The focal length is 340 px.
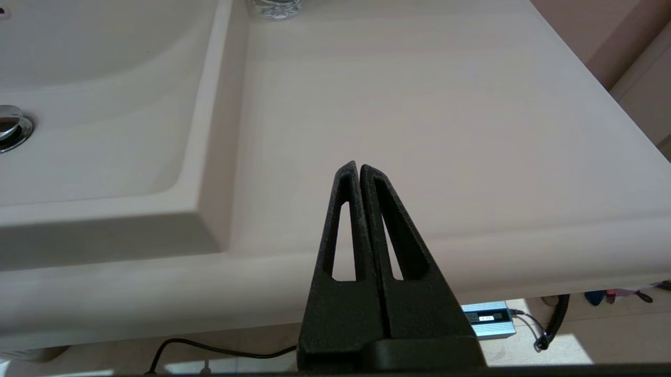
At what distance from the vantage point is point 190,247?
8.59 inches

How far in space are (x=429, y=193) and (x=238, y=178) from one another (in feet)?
0.532

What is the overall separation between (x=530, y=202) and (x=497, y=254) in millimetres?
68

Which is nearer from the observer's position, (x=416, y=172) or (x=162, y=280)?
(x=162, y=280)

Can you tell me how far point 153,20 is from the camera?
44.0 centimetres

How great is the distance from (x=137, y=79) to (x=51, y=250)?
0.980 ft

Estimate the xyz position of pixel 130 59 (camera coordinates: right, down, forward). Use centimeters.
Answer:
(-27.3, -17.2, 44.1)

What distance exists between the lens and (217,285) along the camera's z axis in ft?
0.724

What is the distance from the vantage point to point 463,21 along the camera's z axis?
45.4 centimetres

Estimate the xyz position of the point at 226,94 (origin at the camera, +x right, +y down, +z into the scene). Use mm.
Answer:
(-91, -79, 277)

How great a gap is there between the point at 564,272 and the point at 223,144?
0.267m

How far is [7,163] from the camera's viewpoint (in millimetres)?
340

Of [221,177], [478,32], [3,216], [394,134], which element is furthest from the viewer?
[478,32]

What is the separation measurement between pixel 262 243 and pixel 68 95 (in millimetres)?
357

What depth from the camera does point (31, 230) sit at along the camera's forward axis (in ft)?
0.603

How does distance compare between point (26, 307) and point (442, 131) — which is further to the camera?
point (442, 131)

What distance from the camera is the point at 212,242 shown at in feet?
0.711

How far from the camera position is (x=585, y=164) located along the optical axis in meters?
0.295

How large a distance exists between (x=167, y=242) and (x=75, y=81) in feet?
1.176

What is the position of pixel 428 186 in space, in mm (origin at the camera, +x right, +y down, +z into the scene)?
(76, -3, 285)

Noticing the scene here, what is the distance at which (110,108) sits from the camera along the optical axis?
15.55 inches

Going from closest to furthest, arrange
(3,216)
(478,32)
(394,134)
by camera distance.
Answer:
(3,216) < (394,134) < (478,32)
